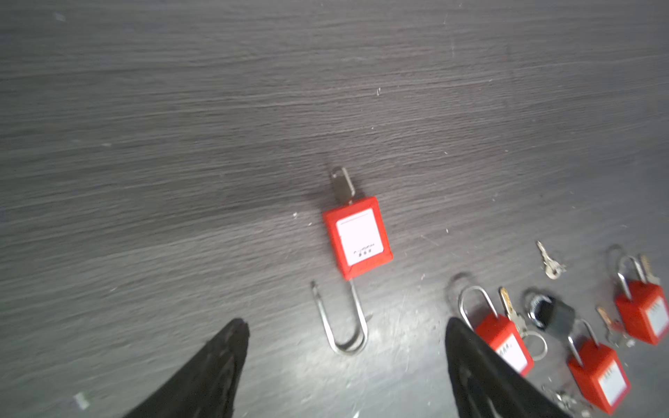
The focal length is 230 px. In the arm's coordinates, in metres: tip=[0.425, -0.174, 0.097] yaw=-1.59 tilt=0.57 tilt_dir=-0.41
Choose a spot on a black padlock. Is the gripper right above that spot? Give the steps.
Black padlock: at (551, 314)
Going straight down, the gripper lands at: (314, 279)
Gap right in the image ≈ 0.222 m
Gap up in the image ≈ -0.044 m
Image right, in the arm's axes = (cos(yaw), sin(yaw)) = (cos(-1.59), sin(-1.59)) = (-0.019, -1.000)
Image up, in the arm's axes = (-sin(yaw), cos(yaw)) = (1.000, -0.019)
Move = gap right × image right + gap up × image up = 0.222 × (-0.019, -1.000) + (-0.044) × (1.000, -0.019) = (-0.048, -0.221) m
Goal = tip + move = (0.425, -0.174) + (-0.048, -0.221) = (0.377, -0.395) m
Length of the move = √((-0.048)² + (-0.221)²) = 0.226 m
Lined up (within 0.02 m)? 0.226 ≥ 0.02, so no
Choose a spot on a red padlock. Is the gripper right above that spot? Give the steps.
Red padlock: at (596, 366)
Going straight down, the gripper lands at: (314, 279)
Gap right in the image ≈ 0.265 m
Gap up in the image ≈ -0.091 m
Image right, in the arm's axes = (cos(yaw), sin(yaw)) = (cos(-1.59), sin(-1.59)) = (-0.019, -1.000)
Image up, in the arm's axes = (-sin(yaw), cos(yaw)) = (1.000, -0.019)
Move = gap right × image right + gap up × image up = 0.265 × (-0.019, -1.000) + (-0.091) × (1.000, -0.019) = (-0.096, -0.263) m
Goal = tip + move = (0.425, -0.174) + (-0.096, -0.263) = (0.329, -0.437) m
Length of the move = √((-0.096)² + (-0.263)²) = 0.280 m
Lined up (within 0.02 m)? 0.280 ≥ 0.02, so no
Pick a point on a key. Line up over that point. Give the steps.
Key: at (556, 269)
Going straight down, the gripper lands at: (314, 279)
Gap right in the image ≈ 0.242 m
Gap up in the image ≈ -0.007 m, ignoring height (the point only appears above the landing spot because of the viewpoint)
Image right, in the arm's axes = (cos(yaw), sin(yaw)) = (cos(-1.59), sin(-1.59)) = (-0.019, -1.000)
Image up, in the arm's axes = (-sin(yaw), cos(yaw)) = (1.000, -0.019)
Move = gap right × image right + gap up × image up = 0.242 × (-0.019, -1.000) + (-0.007) × (1.000, -0.019) = (-0.012, -0.242) m
Goal = tip + move = (0.425, -0.174) + (-0.012, -0.242) = (0.413, -0.416) m
Length of the move = √((-0.012)² + (-0.242)²) = 0.242 m
Lined up already (within 0.02 m)? 0.242 ≥ 0.02, so no
